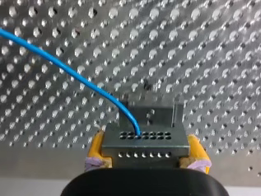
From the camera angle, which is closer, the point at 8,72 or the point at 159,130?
the point at 159,130

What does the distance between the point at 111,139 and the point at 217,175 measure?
10.29 inches

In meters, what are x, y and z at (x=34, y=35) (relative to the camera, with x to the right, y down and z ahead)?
(-0.098, -0.064, 0.262)

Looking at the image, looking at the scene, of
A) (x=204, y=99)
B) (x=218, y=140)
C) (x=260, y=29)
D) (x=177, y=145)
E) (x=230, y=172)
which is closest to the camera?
(x=177, y=145)

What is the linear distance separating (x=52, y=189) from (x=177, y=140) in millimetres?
316

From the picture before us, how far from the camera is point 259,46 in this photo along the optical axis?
24.2cm

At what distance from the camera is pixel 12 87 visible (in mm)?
296

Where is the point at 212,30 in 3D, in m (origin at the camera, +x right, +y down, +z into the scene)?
(0.079, -0.066, 0.240)

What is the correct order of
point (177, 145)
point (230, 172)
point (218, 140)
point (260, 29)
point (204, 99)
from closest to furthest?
point (177, 145) → point (260, 29) → point (204, 99) → point (218, 140) → point (230, 172)

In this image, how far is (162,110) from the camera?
5.00 inches

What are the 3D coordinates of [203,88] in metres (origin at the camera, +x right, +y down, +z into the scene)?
(0.081, -0.010, 0.271)

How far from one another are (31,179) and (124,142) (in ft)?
1.005

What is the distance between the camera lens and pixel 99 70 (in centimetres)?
27.3

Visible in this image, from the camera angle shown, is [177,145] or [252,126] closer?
[177,145]

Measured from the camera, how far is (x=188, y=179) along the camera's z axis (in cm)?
7.6

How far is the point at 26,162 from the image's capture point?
1.163 ft

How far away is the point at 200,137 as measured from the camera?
0.997 feet

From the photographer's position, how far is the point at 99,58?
267mm

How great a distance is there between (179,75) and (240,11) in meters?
0.082

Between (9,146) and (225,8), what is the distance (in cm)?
31.2

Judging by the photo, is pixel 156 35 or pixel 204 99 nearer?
pixel 156 35

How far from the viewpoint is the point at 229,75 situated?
0.854 feet

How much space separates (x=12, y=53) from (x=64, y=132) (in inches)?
4.39
